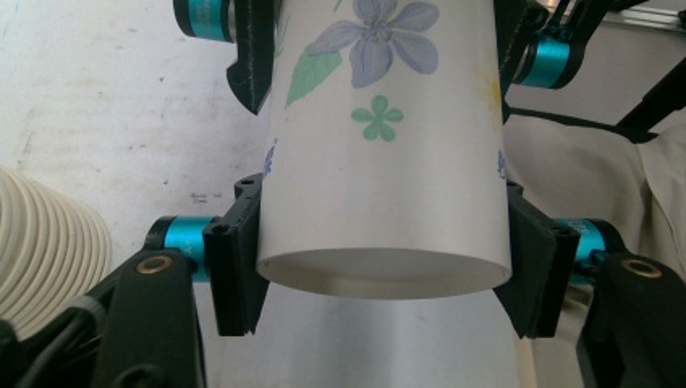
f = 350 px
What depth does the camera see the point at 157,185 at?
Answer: 18.9 centimetres
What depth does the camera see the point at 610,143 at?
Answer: 37.9 centimetres
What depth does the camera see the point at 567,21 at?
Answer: 9.4 centimetres
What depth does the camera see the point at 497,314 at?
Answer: 17.5 centimetres
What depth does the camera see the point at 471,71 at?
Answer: 6.4 centimetres
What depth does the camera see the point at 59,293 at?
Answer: 14.5 centimetres
